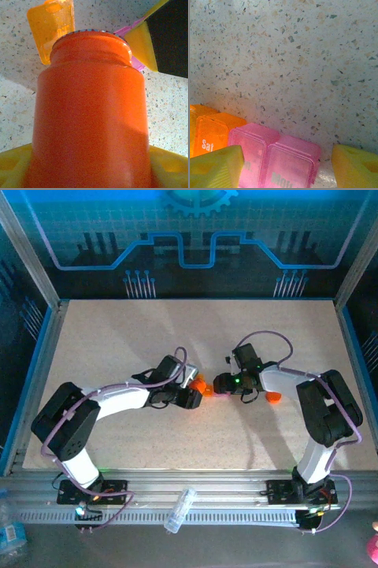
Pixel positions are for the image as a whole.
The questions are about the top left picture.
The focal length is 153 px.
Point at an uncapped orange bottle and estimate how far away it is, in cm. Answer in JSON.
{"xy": [90, 109], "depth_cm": 5.3}
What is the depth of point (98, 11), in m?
0.150
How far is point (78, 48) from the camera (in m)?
0.063
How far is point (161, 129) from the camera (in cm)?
16.4
